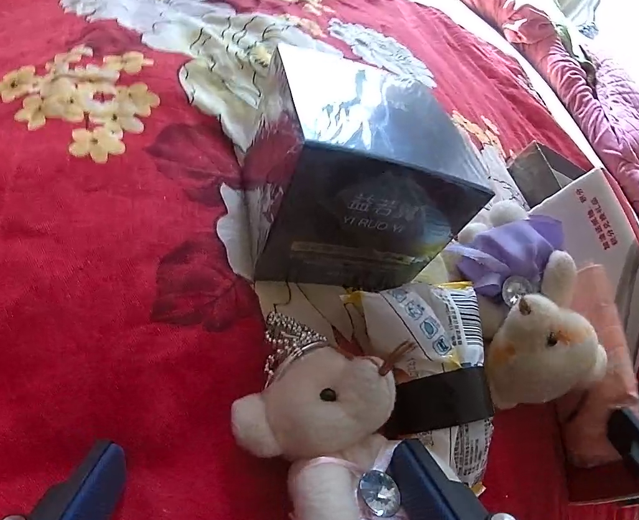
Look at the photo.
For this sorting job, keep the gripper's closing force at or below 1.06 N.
What is the distance between point (323, 357) and the black box at (365, 185), measured point to point?
5.5 cm.
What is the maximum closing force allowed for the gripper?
1.06 N
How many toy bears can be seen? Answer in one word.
Two
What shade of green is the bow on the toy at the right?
It's purple, not green
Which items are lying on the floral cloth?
Toy bears, boxes, a printed packet
